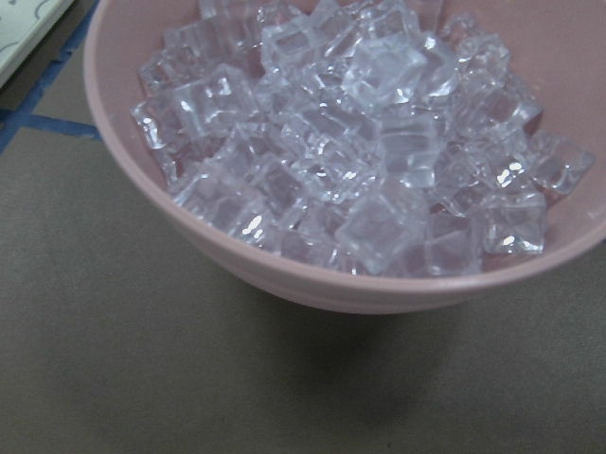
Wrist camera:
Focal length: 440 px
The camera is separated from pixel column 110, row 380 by 186 mm.
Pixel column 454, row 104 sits 190 mm from the camera.
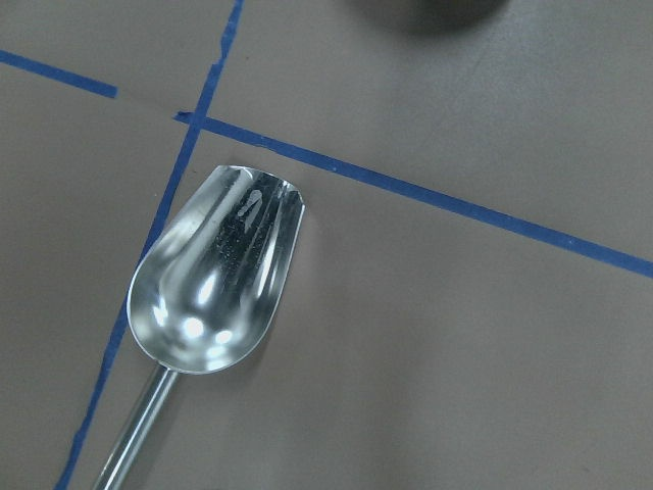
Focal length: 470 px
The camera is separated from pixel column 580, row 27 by 330 mm.
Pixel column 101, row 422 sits 358 mm from the camera.
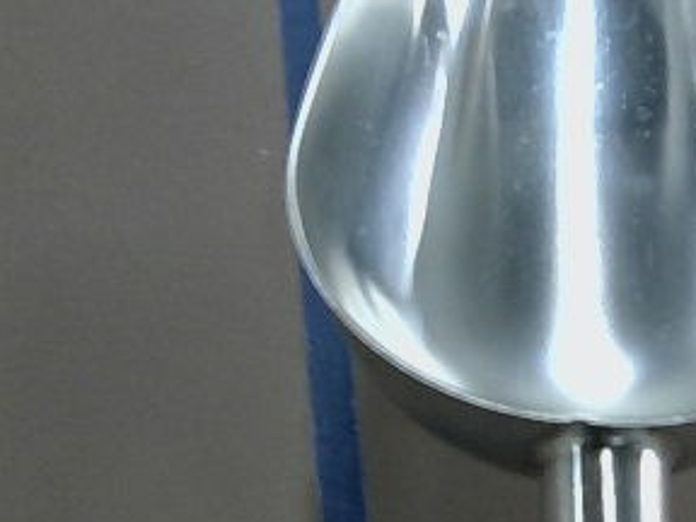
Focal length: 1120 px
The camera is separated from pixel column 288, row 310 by 252 mm.
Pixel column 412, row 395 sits 156 mm from the camera.
